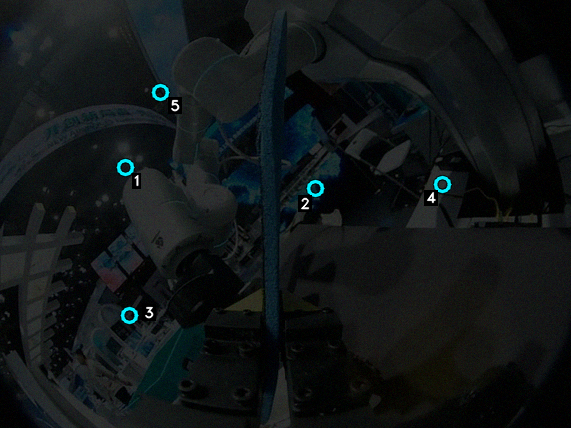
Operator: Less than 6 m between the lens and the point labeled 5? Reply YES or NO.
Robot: YES
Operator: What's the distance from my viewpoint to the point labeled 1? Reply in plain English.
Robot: The point labeled 1 has a depth from the camera of 4.11 m.
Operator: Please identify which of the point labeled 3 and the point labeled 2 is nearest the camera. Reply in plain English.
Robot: Comparing the point labeled 3 with the point labeled 2, the nearer to the camera is the point labeled 2.
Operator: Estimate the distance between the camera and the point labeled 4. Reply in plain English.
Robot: In this image, the depth of the point labeled 4 is roughly 0.59 m.
